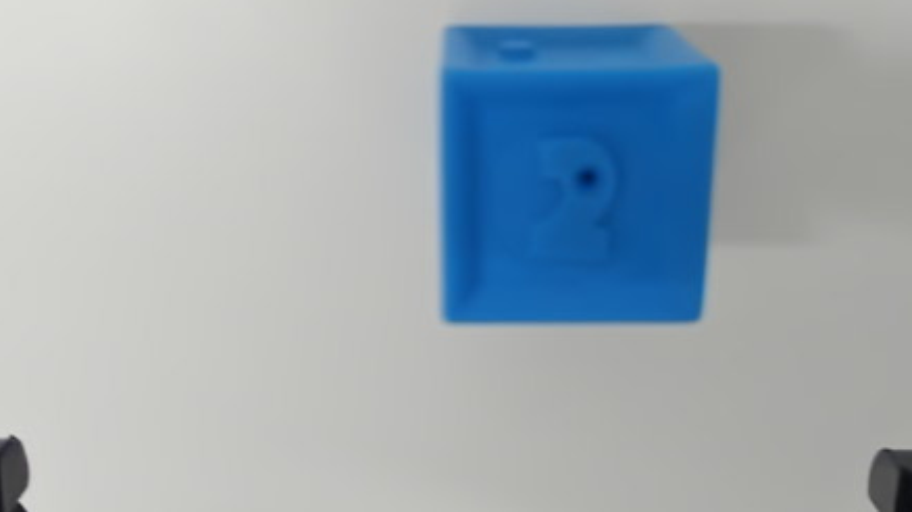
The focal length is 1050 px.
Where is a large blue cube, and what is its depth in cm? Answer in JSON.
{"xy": [581, 128], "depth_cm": 20.5}
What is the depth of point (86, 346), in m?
0.274
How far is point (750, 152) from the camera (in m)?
0.259
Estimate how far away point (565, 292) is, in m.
0.213
